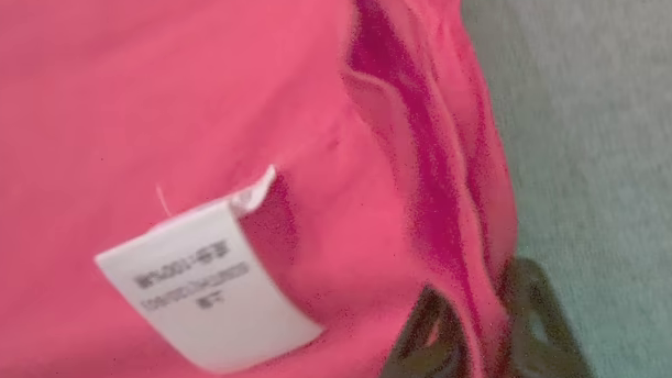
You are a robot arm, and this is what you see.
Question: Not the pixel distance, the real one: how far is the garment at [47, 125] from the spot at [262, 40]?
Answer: ~2.8 in

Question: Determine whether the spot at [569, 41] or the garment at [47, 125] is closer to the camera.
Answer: the spot at [569, 41]

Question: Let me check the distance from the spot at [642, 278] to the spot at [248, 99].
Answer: ~5.0 in

